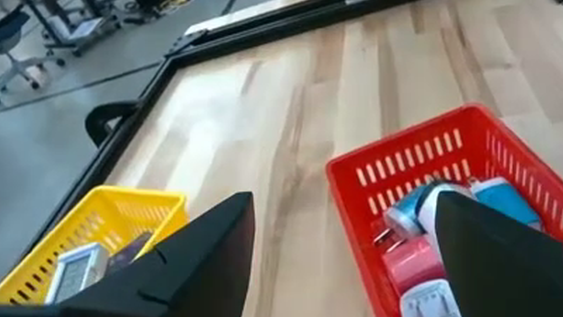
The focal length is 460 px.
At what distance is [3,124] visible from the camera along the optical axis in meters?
3.564

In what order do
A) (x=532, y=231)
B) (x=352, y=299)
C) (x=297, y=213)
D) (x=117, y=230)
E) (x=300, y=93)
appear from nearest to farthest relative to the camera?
(x=532, y=231) → (x=352, y=299) → (x=297, y=213) → (x=117, y=230) → (x=300, y=93)

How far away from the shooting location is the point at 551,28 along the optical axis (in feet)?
1.365

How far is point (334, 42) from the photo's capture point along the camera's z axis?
56.7cm

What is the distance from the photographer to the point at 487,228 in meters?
0.082

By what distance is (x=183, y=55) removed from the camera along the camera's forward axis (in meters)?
0.692

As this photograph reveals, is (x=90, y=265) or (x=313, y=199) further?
(x=313, y=199)

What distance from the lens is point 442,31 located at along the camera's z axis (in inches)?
19.14

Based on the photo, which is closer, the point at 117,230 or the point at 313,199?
the point at 313,199

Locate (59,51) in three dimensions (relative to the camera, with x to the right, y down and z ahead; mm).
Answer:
(-2045, -993, 4256)

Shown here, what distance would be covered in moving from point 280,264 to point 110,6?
444.1cm

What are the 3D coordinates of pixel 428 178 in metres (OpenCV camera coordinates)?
(0.102, 0.013, 0.311)

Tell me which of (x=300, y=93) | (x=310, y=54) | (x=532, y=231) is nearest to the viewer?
(x=532, y=231)

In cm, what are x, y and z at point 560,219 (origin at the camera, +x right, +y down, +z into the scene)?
(14.4, 3.1, 22.8)

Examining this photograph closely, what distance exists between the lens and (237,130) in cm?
49.7

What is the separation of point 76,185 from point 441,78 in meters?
0.395

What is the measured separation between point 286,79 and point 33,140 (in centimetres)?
304.5

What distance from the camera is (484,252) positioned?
0.082 m

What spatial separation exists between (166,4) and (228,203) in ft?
14.789

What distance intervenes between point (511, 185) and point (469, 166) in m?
0.041

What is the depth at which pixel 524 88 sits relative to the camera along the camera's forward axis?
1.209 feet

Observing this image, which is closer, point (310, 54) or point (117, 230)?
point (117, 230)

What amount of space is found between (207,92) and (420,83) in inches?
11.17
